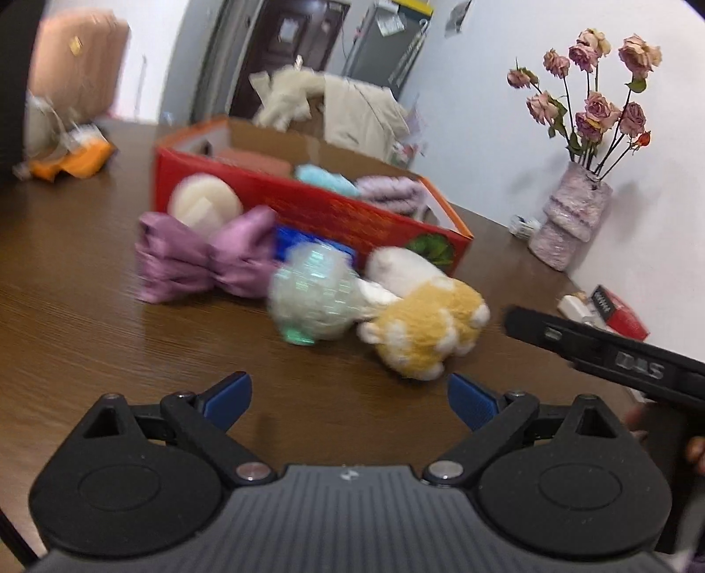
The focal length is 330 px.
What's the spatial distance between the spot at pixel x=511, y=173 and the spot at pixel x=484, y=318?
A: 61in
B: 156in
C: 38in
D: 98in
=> C
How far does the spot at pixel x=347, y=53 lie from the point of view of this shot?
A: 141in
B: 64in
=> A
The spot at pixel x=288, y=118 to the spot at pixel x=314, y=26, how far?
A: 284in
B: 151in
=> B
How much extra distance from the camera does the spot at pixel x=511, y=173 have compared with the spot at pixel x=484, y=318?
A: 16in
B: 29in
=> B
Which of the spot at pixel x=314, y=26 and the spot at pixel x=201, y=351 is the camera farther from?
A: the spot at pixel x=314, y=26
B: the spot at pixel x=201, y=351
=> A
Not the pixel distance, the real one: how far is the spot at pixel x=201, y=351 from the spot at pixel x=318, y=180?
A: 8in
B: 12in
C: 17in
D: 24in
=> B
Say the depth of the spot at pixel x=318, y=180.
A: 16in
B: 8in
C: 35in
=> A
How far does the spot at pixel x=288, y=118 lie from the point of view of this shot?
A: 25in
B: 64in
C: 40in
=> C
